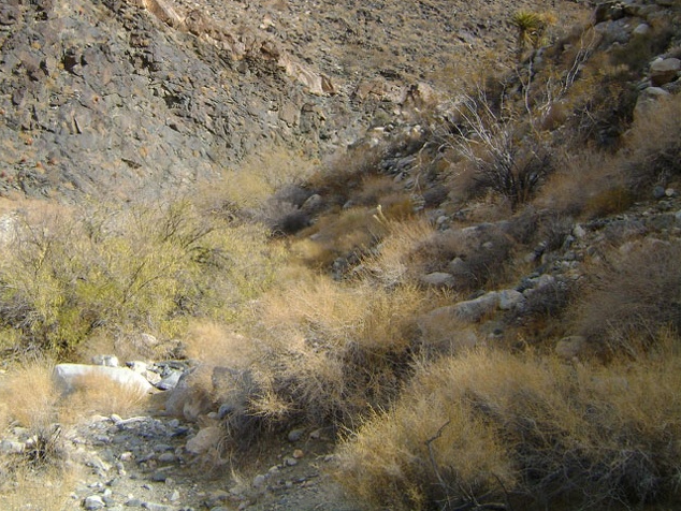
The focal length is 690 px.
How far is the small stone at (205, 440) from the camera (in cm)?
590.0
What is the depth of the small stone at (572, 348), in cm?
527.3
